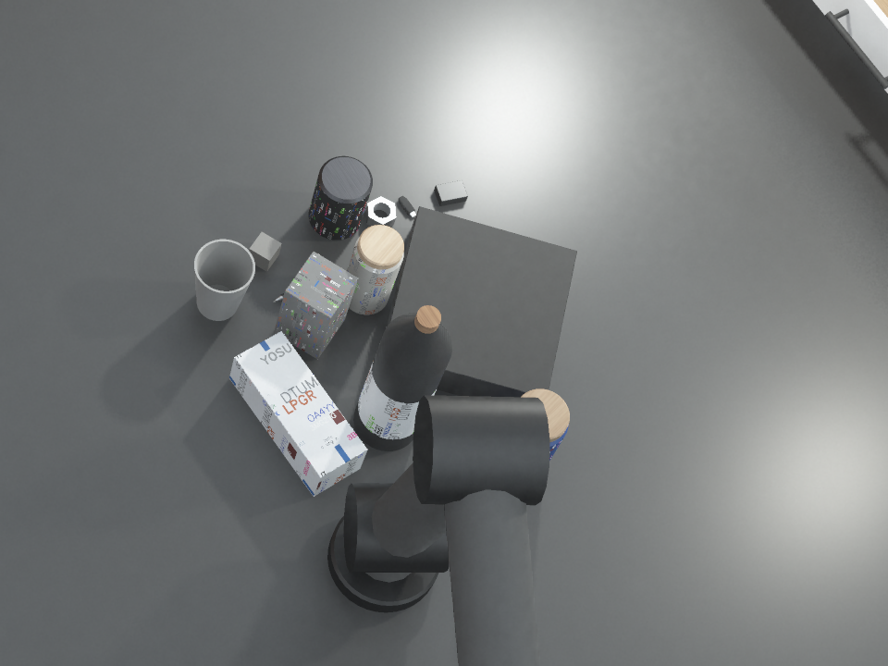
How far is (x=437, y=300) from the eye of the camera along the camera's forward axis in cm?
273.4

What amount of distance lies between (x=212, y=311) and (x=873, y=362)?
0.941m

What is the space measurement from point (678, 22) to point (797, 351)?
0.561 meters

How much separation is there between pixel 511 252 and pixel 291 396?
384 millimetres

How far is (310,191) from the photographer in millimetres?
2843

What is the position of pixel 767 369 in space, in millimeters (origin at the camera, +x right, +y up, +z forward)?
(453, -51, 2858)

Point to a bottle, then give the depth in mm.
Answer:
(401, 378), 2498 mm

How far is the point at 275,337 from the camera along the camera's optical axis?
2.659m

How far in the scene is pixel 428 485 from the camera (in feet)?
6.651

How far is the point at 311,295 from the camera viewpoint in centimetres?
263.1

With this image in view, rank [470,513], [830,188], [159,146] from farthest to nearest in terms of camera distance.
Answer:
1. [830,188]
2. [159,146]
3. [470,513]

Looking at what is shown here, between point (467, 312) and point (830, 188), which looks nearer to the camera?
point (467, 312)

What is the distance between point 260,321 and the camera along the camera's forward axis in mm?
2740

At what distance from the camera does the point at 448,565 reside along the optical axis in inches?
98.40

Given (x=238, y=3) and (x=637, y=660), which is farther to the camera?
(x=238, y=3)

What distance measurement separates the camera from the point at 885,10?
3030 mm

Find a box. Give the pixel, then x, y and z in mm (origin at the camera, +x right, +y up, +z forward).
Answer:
[487, 302], at (59, 42, 2748)

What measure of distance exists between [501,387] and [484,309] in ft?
0.374

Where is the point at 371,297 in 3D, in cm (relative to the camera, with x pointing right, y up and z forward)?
(-9.7, 4.8, 272.2)
